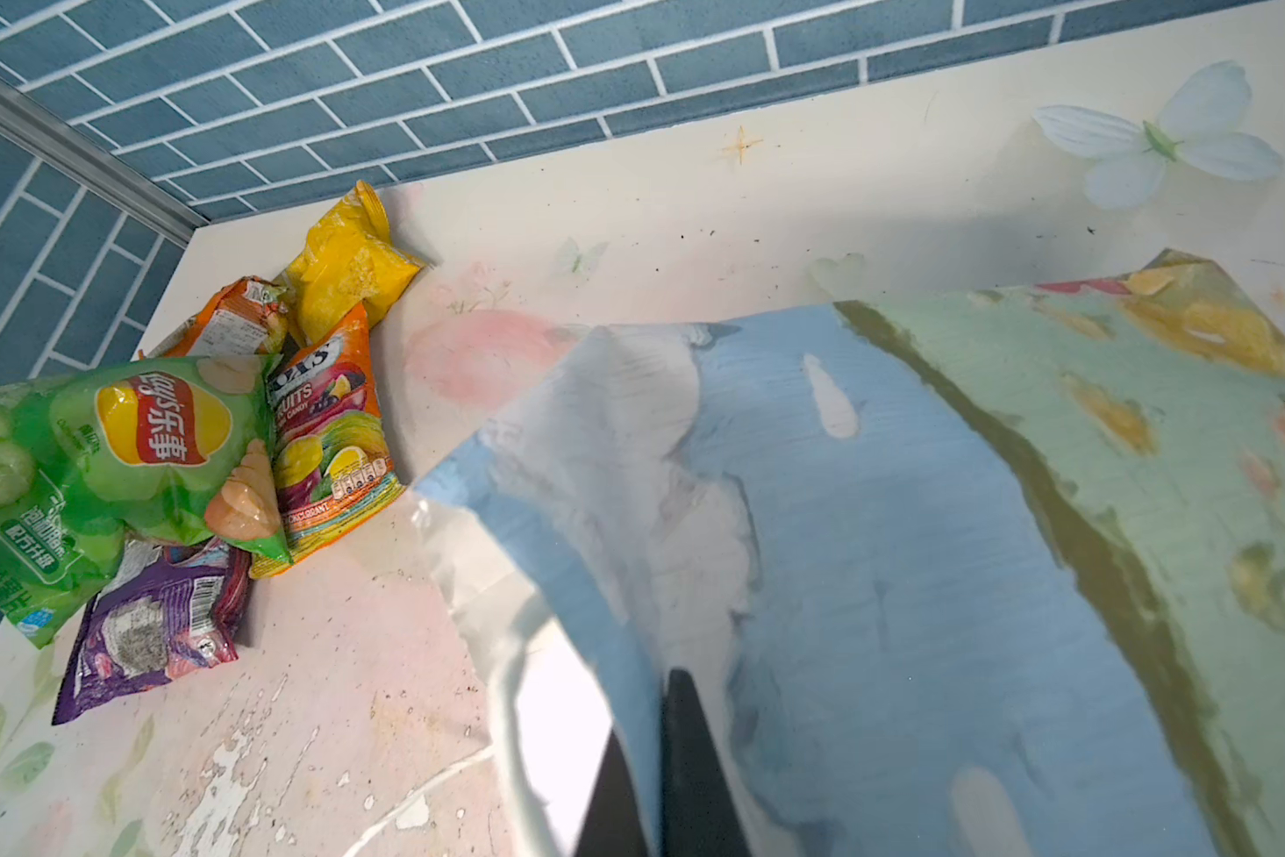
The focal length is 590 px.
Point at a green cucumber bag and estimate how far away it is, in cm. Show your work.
Location: (79, 467)
Endpoints: (47, 379), (86, 592)
Size in the image = √((86 − 47)² + (592 − 379)²) = 217 px
True size ≈ 12.2 cm
Depth = focal length × true size ÷ size in the image = 590 × 12.2 ÷ 217 = 33.2 cm
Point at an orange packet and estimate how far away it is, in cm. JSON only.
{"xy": [233, 321], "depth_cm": 48.5}
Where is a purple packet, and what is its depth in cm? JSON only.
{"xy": [161, 622], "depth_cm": 40.7}
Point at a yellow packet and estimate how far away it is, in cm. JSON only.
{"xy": [353, 258], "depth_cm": 49.8}
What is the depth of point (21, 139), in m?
0.581
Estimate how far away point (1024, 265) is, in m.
0.344
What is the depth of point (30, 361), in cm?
58.5
